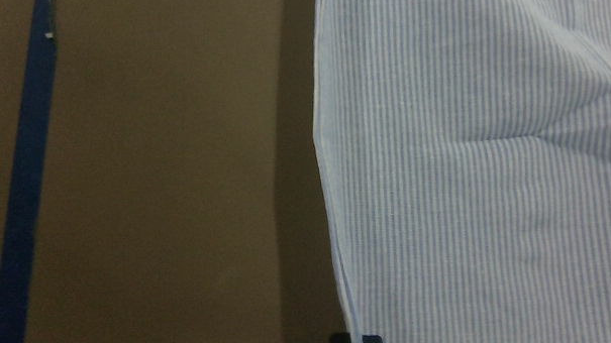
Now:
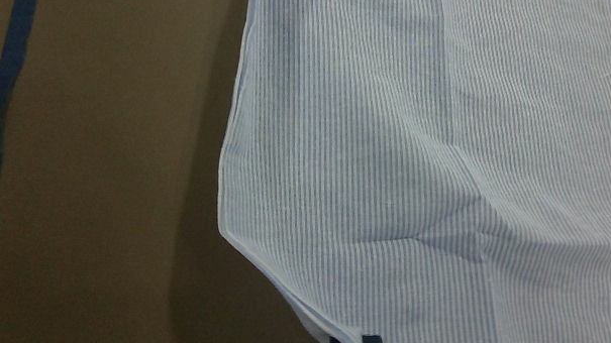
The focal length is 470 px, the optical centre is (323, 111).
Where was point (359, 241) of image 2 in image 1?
[470, 140]
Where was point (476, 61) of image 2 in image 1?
out of view
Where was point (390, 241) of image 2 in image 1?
[507, 139]
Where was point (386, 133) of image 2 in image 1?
[501, 12]
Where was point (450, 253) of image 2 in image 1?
[580, 152]
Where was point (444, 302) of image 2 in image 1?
[574, 207]
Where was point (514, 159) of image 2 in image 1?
out of view
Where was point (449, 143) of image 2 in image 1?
[571, 29]
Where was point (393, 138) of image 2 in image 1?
[510, 18]
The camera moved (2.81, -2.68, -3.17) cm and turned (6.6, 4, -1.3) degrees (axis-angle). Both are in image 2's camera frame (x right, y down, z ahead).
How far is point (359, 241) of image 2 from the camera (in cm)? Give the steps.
Match in image 1: (470, 140)
Lens distortion: small
Without the rotation = (470, 140) rotated by (-6.6, -4, 1.3) degrees = (435, 197)
Disparity in x = 435 − 359 = 76 px
Pixels from centre = 435 − 323 = 112 px
Depth = (focal length × move right − pixels from centre × move ahead) / disparity = (470 × 2.81 − 112 × (-3.17)) / 76 = (1320.7 − (-355.04)) / 76 = 1675.74 / 76 = 22.0 cm
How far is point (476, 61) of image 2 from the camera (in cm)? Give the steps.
Match in image 1: out of view, so can't triangulate
Depth by eye ≈ 26.9 cm
